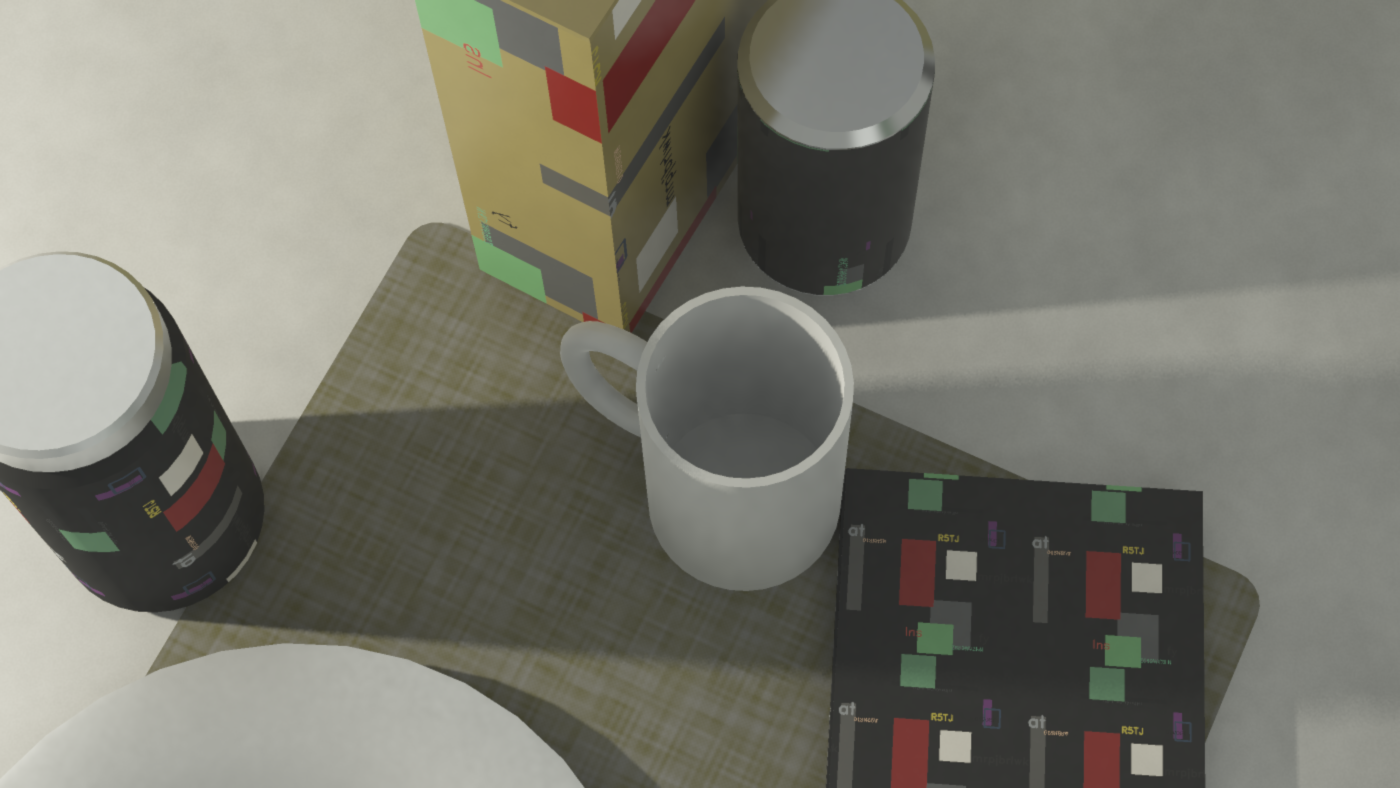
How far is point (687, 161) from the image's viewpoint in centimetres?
81.4

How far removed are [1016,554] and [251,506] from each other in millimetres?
270

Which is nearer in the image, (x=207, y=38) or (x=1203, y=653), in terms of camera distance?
(x=1203, y=653)

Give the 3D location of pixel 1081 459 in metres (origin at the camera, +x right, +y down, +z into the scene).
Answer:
(0.139, 0.024, 0.836)

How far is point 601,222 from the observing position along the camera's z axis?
76.6 centimetres

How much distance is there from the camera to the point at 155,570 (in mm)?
773

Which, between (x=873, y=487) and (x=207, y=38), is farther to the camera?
(x=207, y=38)

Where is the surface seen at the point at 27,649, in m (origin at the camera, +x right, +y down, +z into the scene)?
(-0.239, 0.091, 0.815)

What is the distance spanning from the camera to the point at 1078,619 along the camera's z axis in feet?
2.627

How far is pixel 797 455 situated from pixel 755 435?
0.67 inches

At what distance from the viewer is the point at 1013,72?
2.947 ft

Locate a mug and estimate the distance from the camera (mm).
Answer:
(732, 419), 838 mm

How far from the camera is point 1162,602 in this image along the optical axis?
80.2 centimetres

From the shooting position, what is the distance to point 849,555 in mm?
811

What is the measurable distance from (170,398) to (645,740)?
208mm

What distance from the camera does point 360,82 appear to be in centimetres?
90.1

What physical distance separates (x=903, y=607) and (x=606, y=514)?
11.3 cm

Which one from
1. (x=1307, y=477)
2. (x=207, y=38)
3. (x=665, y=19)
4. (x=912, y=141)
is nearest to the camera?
(x=665, y=19)
